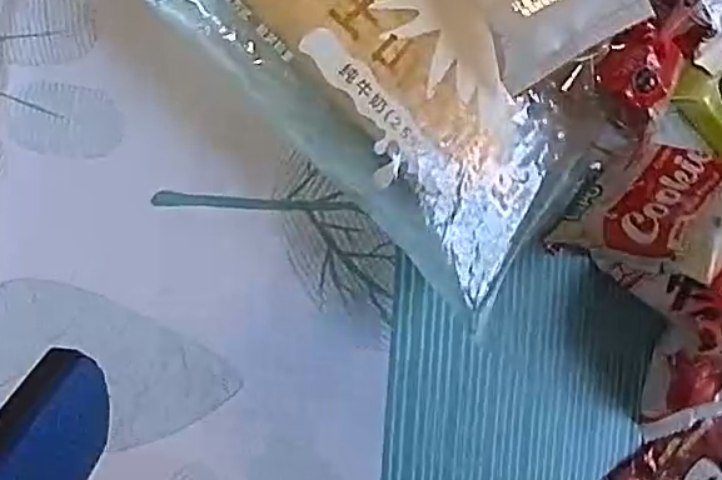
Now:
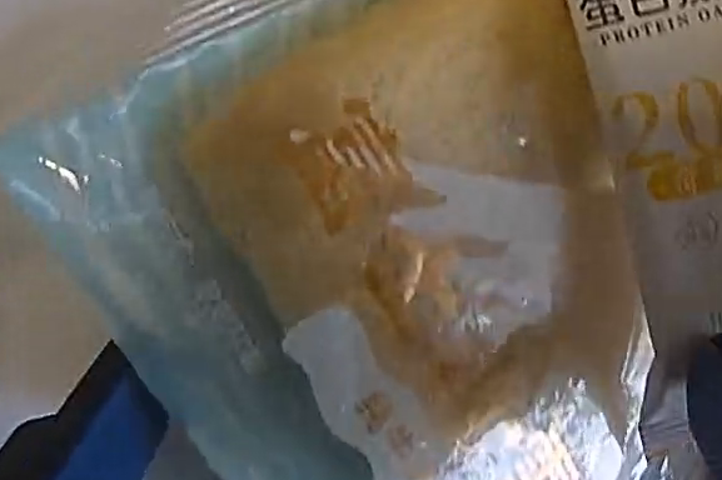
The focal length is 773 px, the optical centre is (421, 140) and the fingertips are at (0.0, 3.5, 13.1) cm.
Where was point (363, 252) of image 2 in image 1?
[328, 3]
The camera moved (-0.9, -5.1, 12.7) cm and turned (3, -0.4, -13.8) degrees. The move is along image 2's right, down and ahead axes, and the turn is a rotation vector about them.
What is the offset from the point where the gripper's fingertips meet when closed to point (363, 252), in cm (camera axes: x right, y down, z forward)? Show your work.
Same point in image 1: (328, 3)
Lens distortion: small
Corrected for the turn = (328, 3) rotated by (-3, 0.4, 13.8) degrees = (364, 27)
Disparity in y = 27 - 252 = -225 px
Pixels from centre = 27 - 140 = -113 px
Depth = (focal length × move down - pixels from centre × move ahead) / disparity = (773 × (-5.1) - (-113) × 12.7) / (-225) = (-3942.3 - (-1435.1)) / (-225) = -2507.2 / (-225) = 11.1 cm
Right of the camera = (x - centre x) × depth / focal length = (363 - 421) × 11.1 / 773 = -0.8 cm
Down from the camera = (y - centre y) × depth / focal length = (252 - 140) × 11.1 / 773 = 1.6 cm
Offset = (right, down, depth) - fingertips = (-0.8, 1.6, 11.1) - (0.0, 3.5, 13.1) = (-0.8, -1.9, -2.0) cm
Would closing now pinch that exact spot? no
